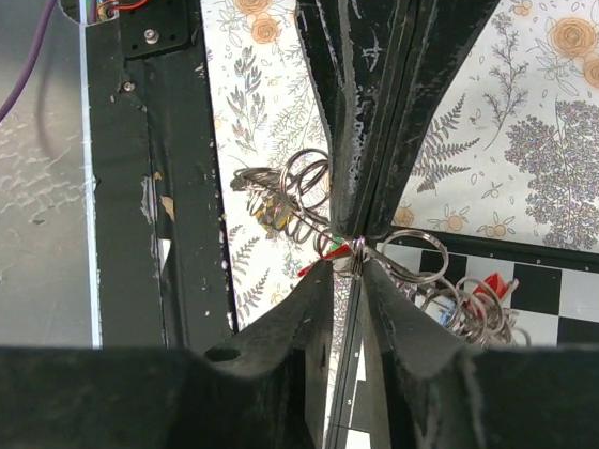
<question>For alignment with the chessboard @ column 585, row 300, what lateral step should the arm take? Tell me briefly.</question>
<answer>Looks like 178 millimeters to the right.</answer>
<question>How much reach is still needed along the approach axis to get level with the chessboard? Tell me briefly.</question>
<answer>Roughly 88 millimeters.</answer>
